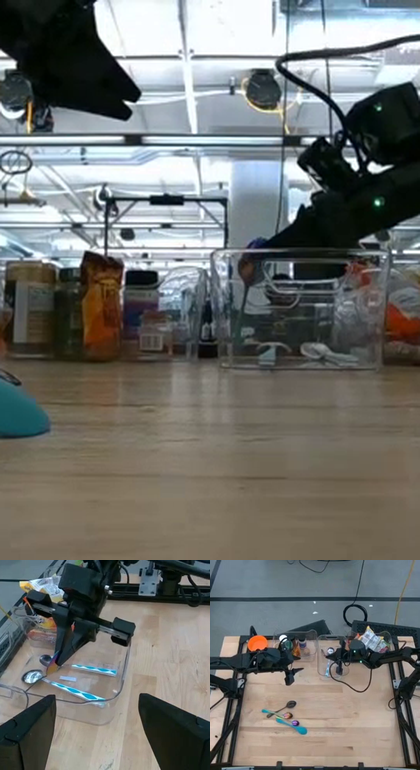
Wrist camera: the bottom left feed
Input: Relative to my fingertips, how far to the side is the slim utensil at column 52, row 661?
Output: left: 0.052 m
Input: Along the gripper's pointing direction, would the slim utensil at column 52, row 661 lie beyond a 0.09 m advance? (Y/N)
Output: Y
